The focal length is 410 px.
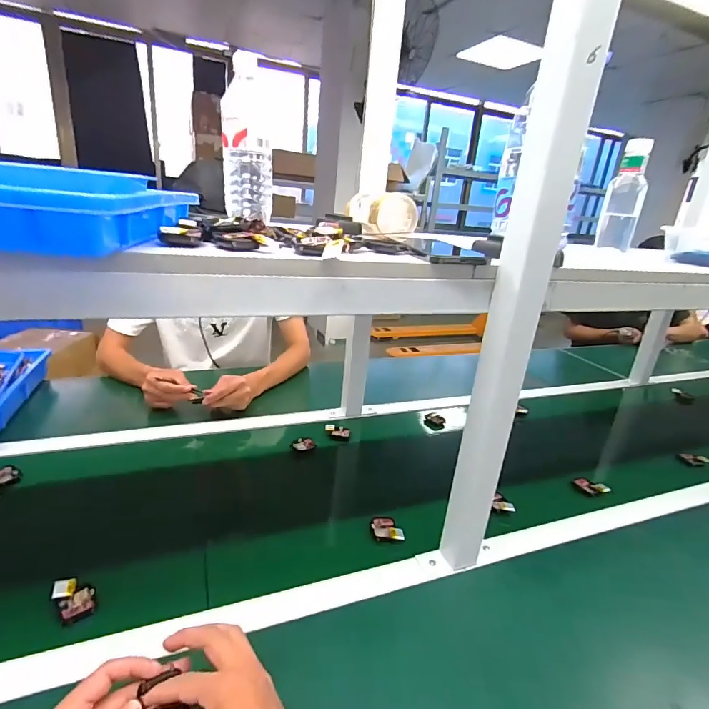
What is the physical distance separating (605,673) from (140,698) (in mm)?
474

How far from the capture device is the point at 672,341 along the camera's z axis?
1.62m

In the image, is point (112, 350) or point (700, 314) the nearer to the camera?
point (112, 350)

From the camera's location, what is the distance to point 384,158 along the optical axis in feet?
2.48

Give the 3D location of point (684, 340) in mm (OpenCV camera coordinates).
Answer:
(1264, -53, 1585)

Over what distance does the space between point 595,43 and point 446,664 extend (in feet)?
2.09

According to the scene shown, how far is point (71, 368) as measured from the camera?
2.28m

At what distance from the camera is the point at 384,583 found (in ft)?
1.77

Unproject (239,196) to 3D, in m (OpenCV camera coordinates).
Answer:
(-0.169, -0.232, 0.609)

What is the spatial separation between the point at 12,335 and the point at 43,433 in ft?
5.76

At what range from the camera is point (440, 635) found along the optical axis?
482 mm

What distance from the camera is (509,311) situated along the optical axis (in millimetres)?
447

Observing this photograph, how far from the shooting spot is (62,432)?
0.83m

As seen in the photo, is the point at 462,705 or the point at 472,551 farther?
the point at 472,551

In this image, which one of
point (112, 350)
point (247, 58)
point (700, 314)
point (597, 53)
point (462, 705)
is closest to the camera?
point (597, 53)

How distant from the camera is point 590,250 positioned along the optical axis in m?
0.81

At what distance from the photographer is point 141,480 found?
0.74 meters

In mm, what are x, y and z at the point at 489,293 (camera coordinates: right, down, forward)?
(154, -70, 473)

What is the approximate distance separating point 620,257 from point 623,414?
0.71 meters

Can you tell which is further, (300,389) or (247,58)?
(300,389)

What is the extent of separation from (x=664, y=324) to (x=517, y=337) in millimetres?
959

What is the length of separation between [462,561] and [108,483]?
591 mm

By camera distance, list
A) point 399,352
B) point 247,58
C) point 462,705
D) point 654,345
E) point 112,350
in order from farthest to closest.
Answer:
point 399,352, point 654,345, point 112,350, point 247,58, point 462,705
